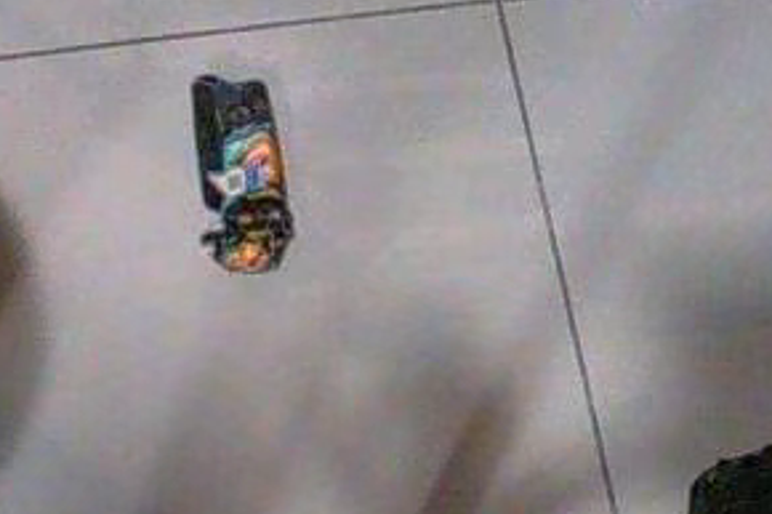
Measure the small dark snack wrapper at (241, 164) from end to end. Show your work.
Physical size ≈ 12.5 cm
Edge pixels: (234, 80), (252, 271)
Apparent size = √((252 − 234)² + (271 − 80)²) = 192 px
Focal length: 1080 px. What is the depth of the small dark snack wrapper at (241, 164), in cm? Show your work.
Depth = focal length × physical size / apparent size = 1080 × 12.5 / 192 = 70.3 cm
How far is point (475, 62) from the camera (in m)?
0.734
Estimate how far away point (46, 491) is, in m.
0.659
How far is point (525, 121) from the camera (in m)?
0.731
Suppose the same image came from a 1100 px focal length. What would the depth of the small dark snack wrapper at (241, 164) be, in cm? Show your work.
Depth = focal length × physical size / apparent size = 1100 × 12.5 / 192 = 71.6 cm
